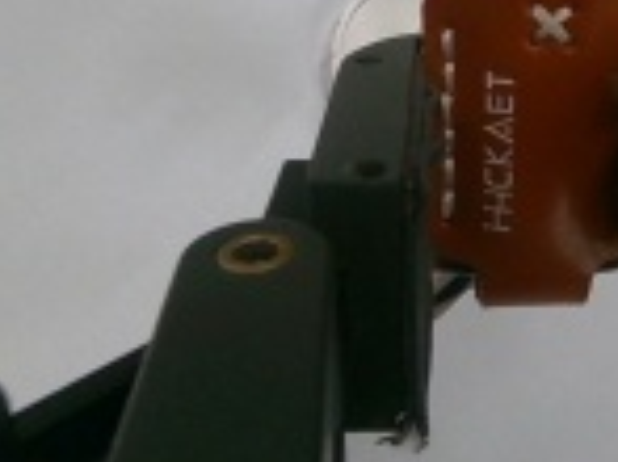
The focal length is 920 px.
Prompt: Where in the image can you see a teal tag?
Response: This photo doesn't show any teal tag.

Prompt: Tell me how far into the scene the spot at (x=136, y=44) sits, measured from the camera. Report lengths in centimetres.
Response: approx. 26.0 cm

Prompt: Tell me the distance from the viewpoint to the spot at (x=578, y=86). Report lengths in centimetres.
Response: approx. 9.5 cm

